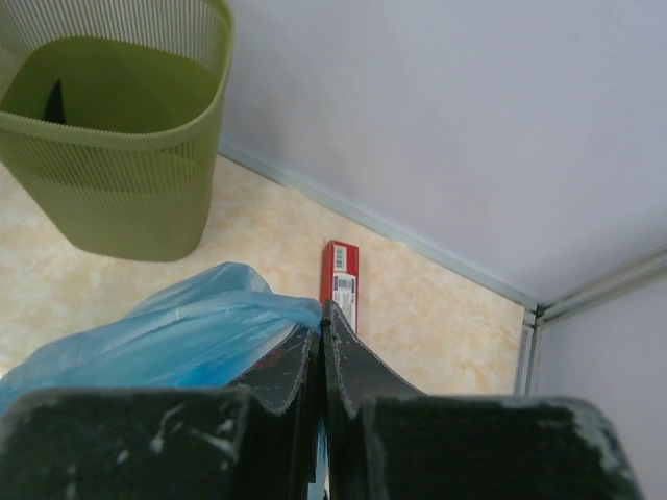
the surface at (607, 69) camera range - 43 cm
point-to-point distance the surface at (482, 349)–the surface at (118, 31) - 70 cm
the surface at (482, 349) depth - 68 cm
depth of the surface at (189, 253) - 62 cm
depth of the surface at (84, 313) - 55 cm
